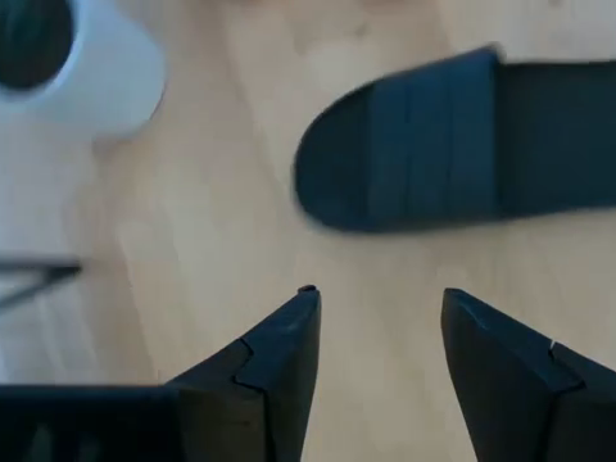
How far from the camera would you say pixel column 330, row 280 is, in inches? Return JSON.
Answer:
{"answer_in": 10.9}
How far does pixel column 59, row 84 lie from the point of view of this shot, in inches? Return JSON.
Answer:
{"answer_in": 10.5}
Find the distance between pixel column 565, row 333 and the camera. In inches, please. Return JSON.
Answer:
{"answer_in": 8.8}
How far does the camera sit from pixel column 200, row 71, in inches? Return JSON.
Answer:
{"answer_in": 12.9}
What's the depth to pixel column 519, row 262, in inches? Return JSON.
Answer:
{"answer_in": 9.3}
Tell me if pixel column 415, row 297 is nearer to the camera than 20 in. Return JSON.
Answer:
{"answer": true}
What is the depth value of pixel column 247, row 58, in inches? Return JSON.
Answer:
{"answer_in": 12.3}
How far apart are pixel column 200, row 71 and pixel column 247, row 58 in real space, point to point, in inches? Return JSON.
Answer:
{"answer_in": 1.6}
